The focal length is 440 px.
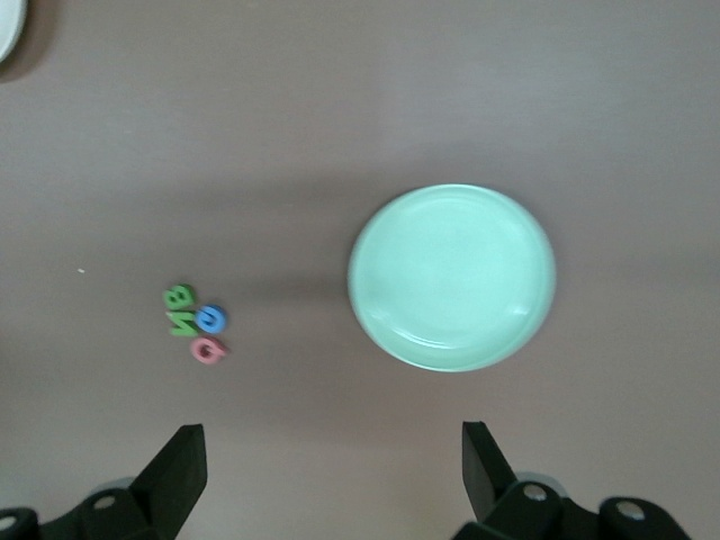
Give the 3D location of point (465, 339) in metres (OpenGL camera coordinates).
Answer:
(0.111, -0.073, -0.473)

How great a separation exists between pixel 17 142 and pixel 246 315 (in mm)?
313

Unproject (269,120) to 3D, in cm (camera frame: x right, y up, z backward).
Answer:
(-9.4, 15.2, -43.6)

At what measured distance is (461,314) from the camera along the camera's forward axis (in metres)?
0.467

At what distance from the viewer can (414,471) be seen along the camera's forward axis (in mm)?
535

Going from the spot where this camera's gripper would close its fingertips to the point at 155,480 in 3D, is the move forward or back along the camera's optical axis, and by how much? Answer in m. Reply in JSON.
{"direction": "back", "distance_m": 0.050}

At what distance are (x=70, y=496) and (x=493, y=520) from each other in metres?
0.735

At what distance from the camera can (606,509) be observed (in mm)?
96

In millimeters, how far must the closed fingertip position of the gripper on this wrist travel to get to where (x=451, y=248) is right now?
314

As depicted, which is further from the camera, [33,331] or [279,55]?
[33,331]

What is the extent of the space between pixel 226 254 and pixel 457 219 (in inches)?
9.91

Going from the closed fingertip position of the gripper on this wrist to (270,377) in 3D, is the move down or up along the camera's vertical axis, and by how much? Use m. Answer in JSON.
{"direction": "down", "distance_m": 0.067}

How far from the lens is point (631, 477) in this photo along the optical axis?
503 mm

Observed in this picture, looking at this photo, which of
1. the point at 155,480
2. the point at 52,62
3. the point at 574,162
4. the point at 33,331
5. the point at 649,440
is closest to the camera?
the point at 155,480

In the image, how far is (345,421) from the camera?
52.6 cm

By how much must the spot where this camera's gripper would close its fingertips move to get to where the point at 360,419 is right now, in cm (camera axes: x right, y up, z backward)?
(0.8, -11.7, -35.8)

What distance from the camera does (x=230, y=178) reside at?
457 millimetres

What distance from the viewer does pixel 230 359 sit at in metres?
0.520

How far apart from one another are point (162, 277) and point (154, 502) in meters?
0.427

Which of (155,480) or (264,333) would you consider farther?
(264,333)

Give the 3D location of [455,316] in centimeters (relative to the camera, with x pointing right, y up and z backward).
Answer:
(9.9, -4.8, -46.9)

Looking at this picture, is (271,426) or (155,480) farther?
(271,426)

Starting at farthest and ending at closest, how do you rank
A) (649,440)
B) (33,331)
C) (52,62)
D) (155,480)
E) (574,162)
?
(33,331)
(649,440)
(52,62)
(574,162)
(155,480)

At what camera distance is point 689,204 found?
41.3 cm

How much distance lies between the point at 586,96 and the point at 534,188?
93 millimetres

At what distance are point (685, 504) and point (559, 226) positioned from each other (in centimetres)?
37.2

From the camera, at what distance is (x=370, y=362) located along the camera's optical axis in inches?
19.66
